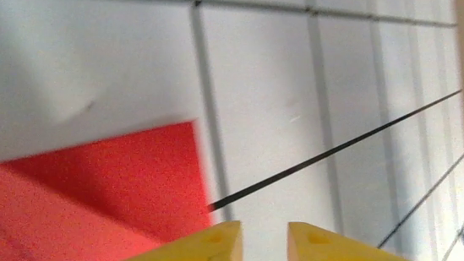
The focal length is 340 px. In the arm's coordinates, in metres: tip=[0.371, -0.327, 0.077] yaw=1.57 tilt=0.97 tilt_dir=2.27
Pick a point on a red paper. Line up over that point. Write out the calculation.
Red paper: at (109, 182)
Spot straight below the gripper: (146, 209)
Error right in the picture: about -0.015 m
Error up in the picture: about 0.012 m
Picture right, in the arm's axes = (cos(yaw), sin(yaw)) = (cos(1.57), sin(1.57)) = (0.001, 1.000)
Picture up, in the arm's axes = (-sin(yaw), cos(yaw)) = (-1.000, 0.001)
Move = error right * picture right + error up * picture up = -0.015 * (0.001, 1.000) + 0.012 * (-1.000, 0.001) = (-0.012, -0.015) m
Goal = tip + move = (0.371, -0.327) + (-0.012, -0.015) = (0.359, -0.342) m
Distance to move = sqrt((-0.012)^2 + (-0.015)^2) = 0.019 m
Lined up before the move (within 0.02 m)? 0.019 < 0.02, so yes
